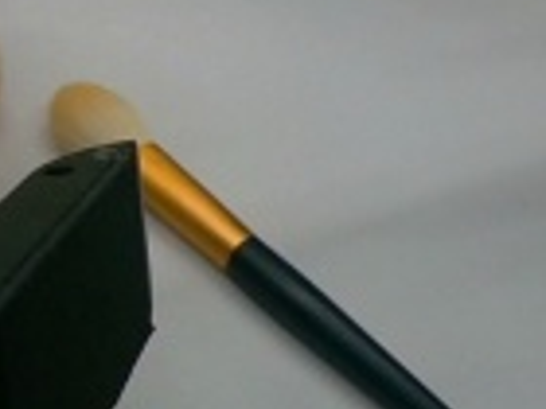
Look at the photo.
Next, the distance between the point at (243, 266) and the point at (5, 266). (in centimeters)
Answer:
15.6
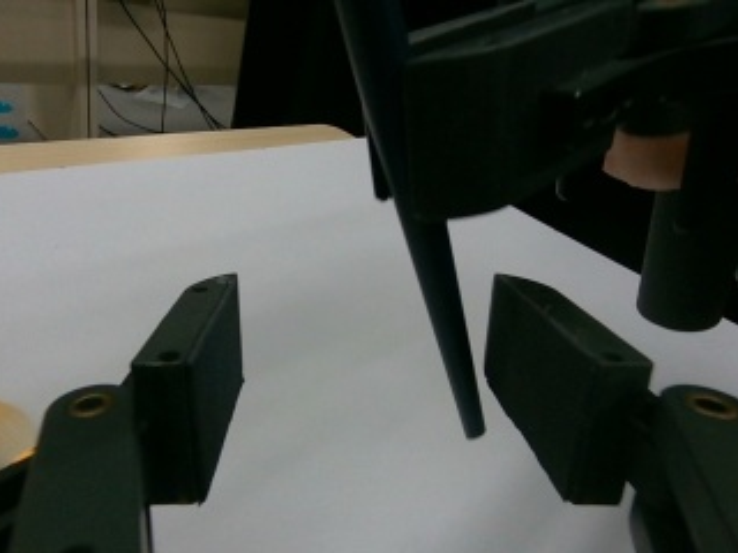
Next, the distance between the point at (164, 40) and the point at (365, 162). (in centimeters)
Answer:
132.1
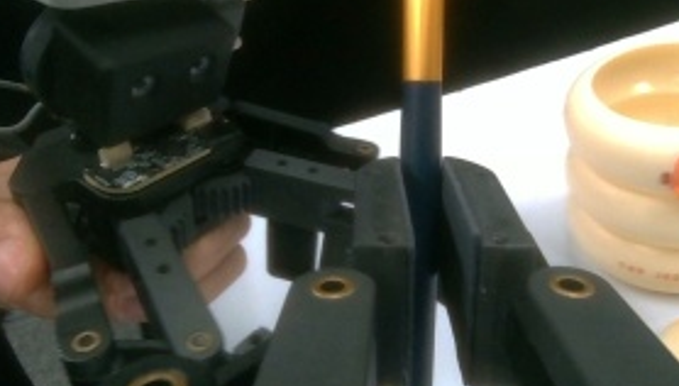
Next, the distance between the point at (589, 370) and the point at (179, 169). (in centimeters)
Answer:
13.0
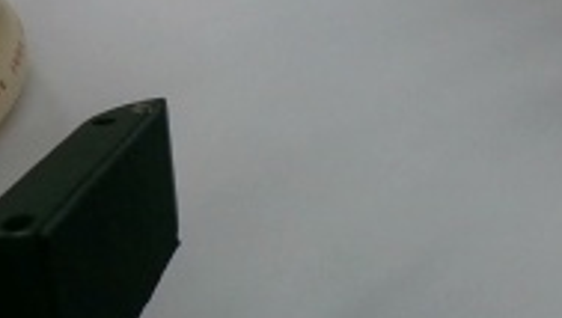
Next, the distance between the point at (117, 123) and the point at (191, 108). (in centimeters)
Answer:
15.8
